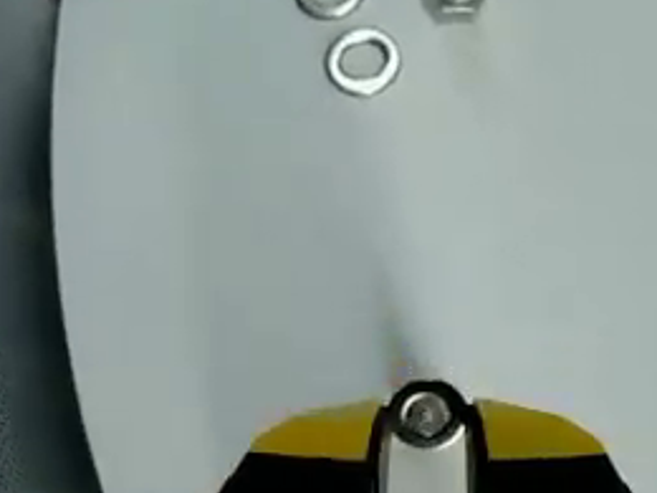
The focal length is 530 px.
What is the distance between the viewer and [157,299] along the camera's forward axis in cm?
23.1

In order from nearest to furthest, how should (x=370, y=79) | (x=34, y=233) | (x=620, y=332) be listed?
(x=620, y=332) → (x=370, y=79) → (x=34, y=233)

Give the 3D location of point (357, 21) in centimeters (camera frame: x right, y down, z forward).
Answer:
(1.3, -11.0, 24.7)

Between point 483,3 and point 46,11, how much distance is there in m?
0.261

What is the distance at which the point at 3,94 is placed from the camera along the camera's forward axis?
0.820 feet

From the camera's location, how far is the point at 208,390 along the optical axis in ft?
0.721

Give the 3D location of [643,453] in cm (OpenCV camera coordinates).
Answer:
(13.0, 9.5, 18.9)

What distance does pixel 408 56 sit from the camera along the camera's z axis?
0.239m

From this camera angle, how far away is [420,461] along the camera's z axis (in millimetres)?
203

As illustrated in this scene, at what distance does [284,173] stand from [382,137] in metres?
0.047

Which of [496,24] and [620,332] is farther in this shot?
[496,24]

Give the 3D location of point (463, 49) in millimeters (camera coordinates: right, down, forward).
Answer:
(64, -94, 236)

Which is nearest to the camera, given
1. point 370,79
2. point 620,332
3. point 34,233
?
point 620,332

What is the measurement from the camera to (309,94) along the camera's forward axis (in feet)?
0.790

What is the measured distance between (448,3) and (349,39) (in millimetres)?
51

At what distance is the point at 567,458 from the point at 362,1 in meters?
0.234

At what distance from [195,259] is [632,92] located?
221 millimetres

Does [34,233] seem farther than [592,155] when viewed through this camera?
Yes

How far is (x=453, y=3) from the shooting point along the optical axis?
0.229 meters

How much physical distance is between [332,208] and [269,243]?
0.031 meters

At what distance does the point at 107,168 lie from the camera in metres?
0.248

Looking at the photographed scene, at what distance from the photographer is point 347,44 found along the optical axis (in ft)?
0.796
